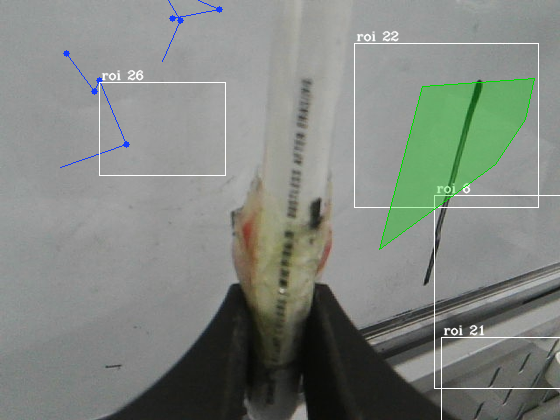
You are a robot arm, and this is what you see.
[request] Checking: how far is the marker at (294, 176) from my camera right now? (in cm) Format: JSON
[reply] {"result_cm": 8.3}
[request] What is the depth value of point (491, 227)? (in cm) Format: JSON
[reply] {"result_cm": 22.0}
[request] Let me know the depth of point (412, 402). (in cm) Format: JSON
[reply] {"result_cm": 6.6}
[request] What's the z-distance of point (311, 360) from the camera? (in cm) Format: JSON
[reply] {"result_cm": 9.5}
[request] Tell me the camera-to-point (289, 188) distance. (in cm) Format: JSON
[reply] {"result_cm": 8.3}
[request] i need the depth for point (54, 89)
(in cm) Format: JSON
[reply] {"result_cm": 9.9}
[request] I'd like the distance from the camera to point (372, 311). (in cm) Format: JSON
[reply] {"result_cm": 19.9}
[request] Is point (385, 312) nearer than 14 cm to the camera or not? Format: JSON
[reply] {"result": false}
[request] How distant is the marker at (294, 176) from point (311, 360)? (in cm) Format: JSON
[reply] {"result_cm": 4.2}
